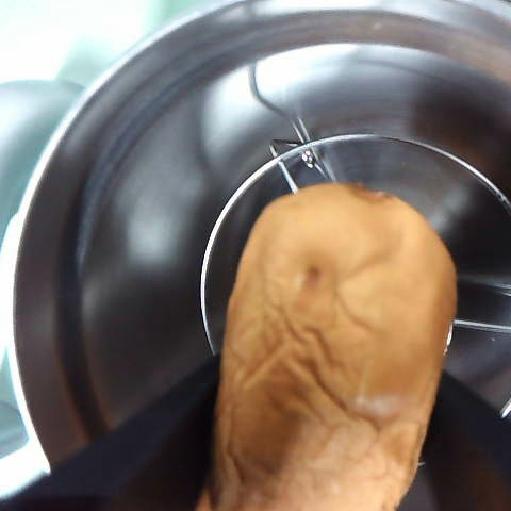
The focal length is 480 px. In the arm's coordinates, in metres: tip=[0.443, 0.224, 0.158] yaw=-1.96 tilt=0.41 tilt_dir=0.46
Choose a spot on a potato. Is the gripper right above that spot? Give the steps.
Potato: at (333, 350)
Where the gripper would land: (319, 369)
Offset right in the picture ≈ 0.015 m
Offset up in the picture ≈ 0.018 m
Picture right, in the arm's axes = (cos(yaw), sin(yaw)) = (cos(-1.96), sin(-1.96)) = (-0.379, -0.925)
Picture up, in the arm's axes = (-sin(yaw), cos(yaw)) = (0.925, -0.379)
Move = offset right * picture right + offset up * picture up = 0.015 * (-0.379, -0.925) + 0.018 * (0.925, -0.379) = (0.011, -0.021) m
Target = tip + move = (0.443, 0.224) + (0.011, -0.021) = (0.454, 0.203) m
Distance to move = sqrt(0.011^2 + (-0.021)^2) = 0.024 m
Lined up (within 0.02 m)? 0.024 >= 0.02, so no
